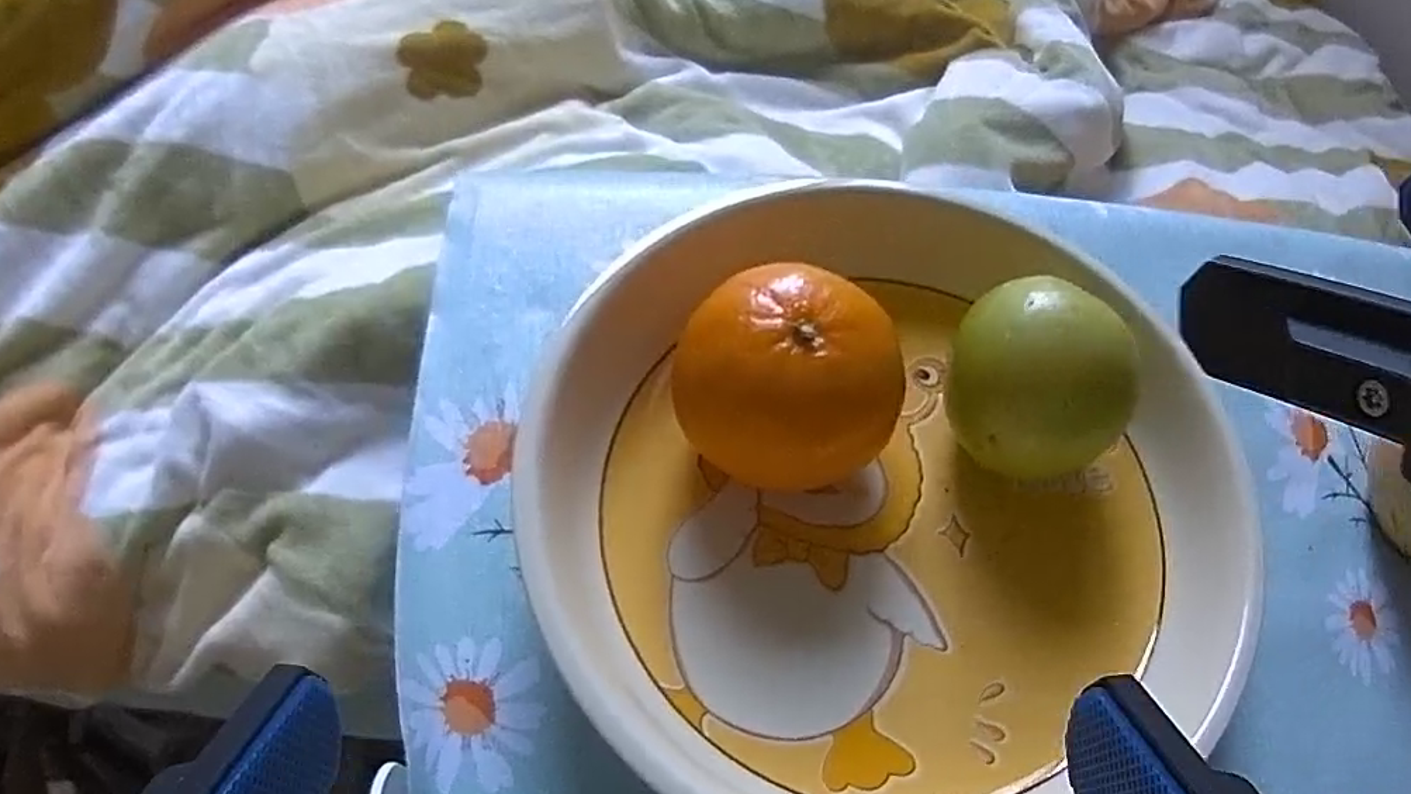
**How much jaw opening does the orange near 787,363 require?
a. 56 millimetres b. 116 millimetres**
a

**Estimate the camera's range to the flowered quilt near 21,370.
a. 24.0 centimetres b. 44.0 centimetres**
b

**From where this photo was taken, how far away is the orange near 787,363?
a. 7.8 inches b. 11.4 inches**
a

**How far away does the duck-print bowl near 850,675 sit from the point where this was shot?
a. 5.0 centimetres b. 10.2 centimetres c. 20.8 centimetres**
c

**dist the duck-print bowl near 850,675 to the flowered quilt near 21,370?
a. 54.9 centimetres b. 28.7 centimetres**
a

